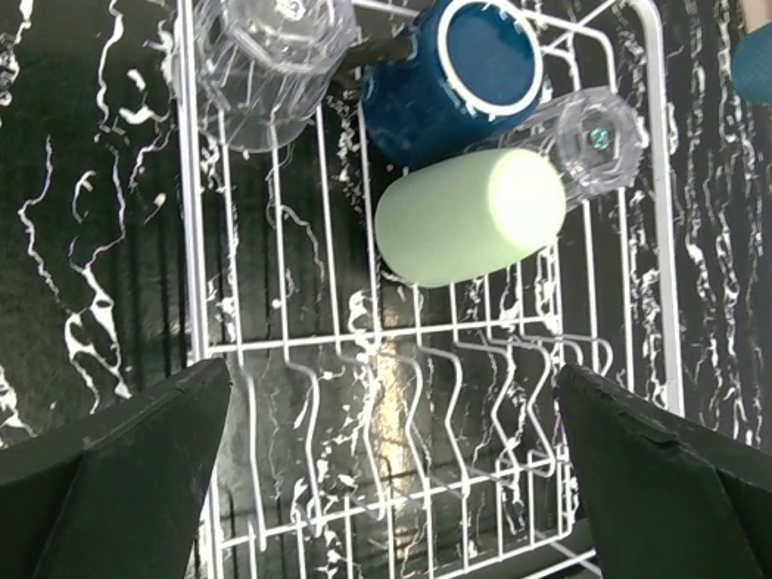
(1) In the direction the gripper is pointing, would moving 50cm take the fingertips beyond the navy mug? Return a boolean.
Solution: true
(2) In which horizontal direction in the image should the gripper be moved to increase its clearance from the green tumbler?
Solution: left
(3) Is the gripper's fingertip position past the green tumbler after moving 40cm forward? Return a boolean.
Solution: true
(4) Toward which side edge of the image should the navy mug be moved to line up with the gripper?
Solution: left
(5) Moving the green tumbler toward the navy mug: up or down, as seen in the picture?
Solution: up
